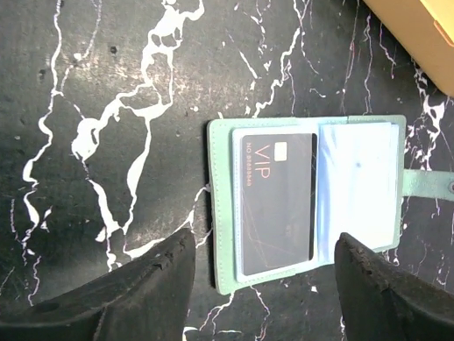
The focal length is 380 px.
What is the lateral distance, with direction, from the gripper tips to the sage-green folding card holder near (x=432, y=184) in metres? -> Should be 0.13 m right.
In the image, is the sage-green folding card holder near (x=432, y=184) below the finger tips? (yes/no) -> No.
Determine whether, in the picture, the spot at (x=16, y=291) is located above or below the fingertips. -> In the picture, the spot at (x=16, y=291) is below the fingertips.
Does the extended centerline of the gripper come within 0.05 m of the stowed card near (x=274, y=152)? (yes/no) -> yes
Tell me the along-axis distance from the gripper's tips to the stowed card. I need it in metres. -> About 0.08 m.
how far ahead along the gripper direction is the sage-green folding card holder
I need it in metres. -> 0.11 m more.
